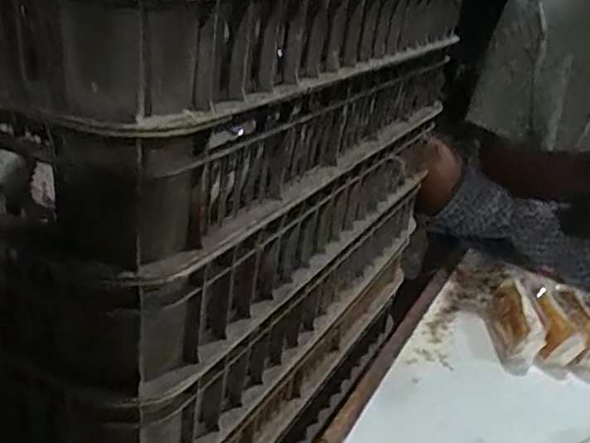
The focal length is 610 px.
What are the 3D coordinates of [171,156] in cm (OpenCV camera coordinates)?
(-6.4, -3.4, 31.5)

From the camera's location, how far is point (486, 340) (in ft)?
2.797

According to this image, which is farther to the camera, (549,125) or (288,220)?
(549,125)

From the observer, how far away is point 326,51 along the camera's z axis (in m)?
0.437

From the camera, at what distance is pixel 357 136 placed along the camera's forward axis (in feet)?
1.811

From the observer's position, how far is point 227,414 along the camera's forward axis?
1.545 ft

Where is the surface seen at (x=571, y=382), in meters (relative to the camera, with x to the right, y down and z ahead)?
(0.374, 0.217, 0.819)

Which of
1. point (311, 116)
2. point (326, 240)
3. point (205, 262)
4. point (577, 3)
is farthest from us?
point (577, 3)

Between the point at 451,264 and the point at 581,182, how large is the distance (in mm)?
316

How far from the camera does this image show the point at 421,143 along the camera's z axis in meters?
0.721

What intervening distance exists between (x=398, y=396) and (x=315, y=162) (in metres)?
0.380

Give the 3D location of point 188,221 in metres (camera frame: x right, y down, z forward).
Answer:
(-0.061, 0.000, 0.344)

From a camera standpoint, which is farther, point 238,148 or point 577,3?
point 577,3

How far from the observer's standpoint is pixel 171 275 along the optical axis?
1.109ft

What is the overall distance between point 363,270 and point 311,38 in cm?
34.7

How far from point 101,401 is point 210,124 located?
7.43 inches

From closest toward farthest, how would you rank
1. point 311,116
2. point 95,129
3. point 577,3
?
point 95,129, point 311,116, point 577,3

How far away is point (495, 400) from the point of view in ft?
2.468

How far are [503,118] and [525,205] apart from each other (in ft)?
0.589

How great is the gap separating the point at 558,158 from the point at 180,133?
39.22 inches

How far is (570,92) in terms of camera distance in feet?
3.553

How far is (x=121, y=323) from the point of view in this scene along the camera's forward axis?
35.3cm

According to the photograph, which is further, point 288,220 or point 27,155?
point 288,220
